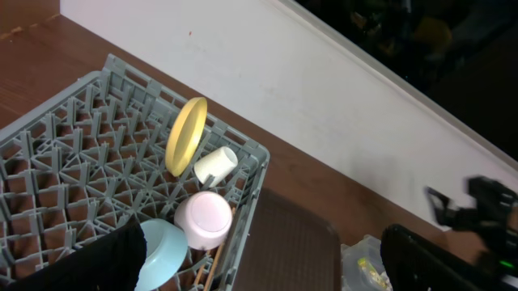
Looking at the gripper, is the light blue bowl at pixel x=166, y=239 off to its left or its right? Left.
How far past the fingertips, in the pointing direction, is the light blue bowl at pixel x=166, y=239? Approximately 0.244 m.
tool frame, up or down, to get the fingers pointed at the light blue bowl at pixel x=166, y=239 Down.
